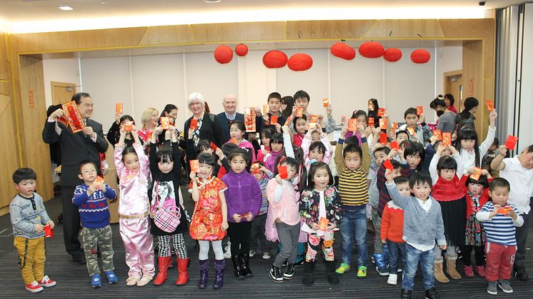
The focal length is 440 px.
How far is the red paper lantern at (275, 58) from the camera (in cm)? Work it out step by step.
Edges: (262, 59), (287, 59)
Real span ≈ 34.0 cm
Span in the image = 287 - 262 = 25 px
Depth = focal length * real span / span in the image = 440 * 34.0 / 25 = 598.4 cm
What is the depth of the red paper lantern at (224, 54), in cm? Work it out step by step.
Edges: (213, 54), (233, 54)
Real span ≈ 26.6 cm
Span in the image = 233 - 213 = 20 px
Depth = focal length * real span / span in the image = 440 * 26.6 / 20 = 585.2 cm
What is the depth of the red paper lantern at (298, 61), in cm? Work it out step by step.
Edges: (287, 62), (313, 62)
Real span ≈ 34.5 cm
Span in the image = 313 - 287 = 26 px
Depth = focal length * real span / span in the image = 440 * 34.5 / 26 = 583.8 cm
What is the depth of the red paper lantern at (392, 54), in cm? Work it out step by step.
Edges: (382, 55), (402, 55)
Real span ≈ 27.8 cm
Span in the image = 402 - 382 = 20 px
Depth = focal length * real span / span in the image = 440 * 27.8 / 20 = 611.6 cm
